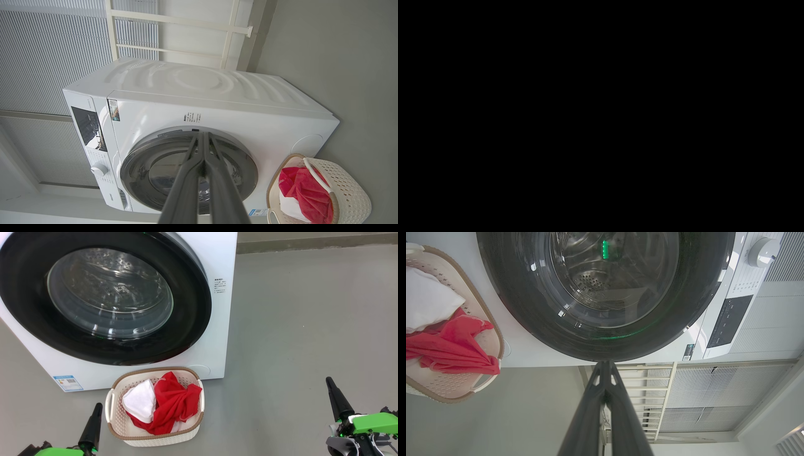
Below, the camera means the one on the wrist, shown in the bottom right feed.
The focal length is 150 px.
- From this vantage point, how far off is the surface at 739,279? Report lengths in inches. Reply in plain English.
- Approximately 13.0 inches.
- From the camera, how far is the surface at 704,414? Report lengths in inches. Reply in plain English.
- About 84.3 inches.
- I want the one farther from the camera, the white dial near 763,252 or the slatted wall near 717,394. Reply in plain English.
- The slatted wall is deeper.
